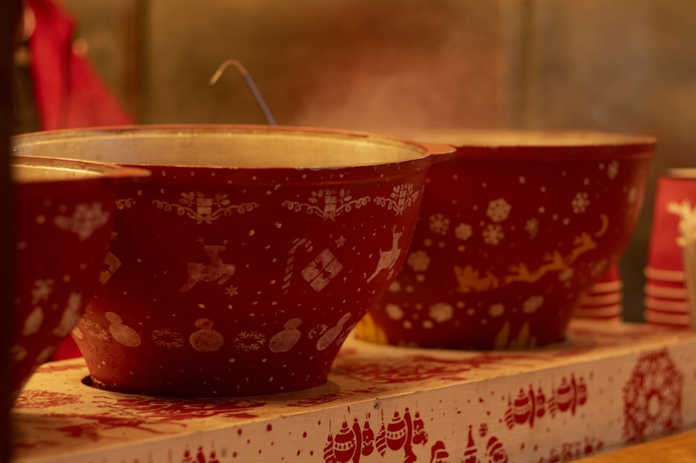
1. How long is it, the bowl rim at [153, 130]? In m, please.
0.46 m.
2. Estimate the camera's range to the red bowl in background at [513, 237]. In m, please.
1.75 m.
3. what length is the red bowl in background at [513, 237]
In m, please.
0.38 m.
